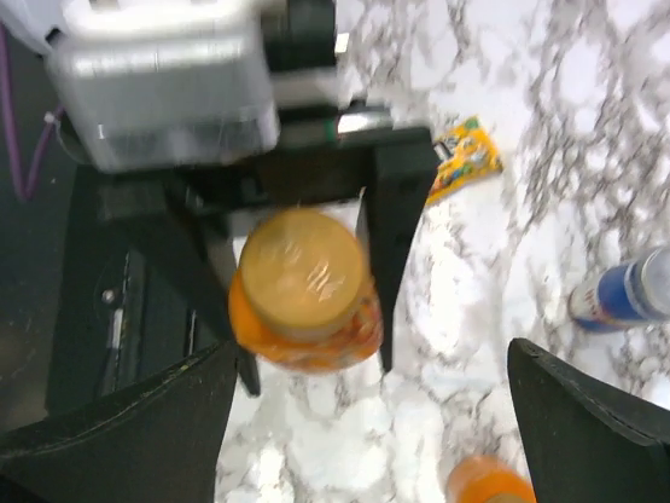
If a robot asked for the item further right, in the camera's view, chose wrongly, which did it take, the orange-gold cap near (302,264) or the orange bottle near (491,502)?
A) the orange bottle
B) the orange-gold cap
B
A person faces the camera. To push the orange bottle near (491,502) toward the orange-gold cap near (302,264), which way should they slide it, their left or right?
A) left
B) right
B
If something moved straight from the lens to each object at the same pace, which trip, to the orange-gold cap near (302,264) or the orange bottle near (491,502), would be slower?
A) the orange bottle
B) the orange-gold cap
A
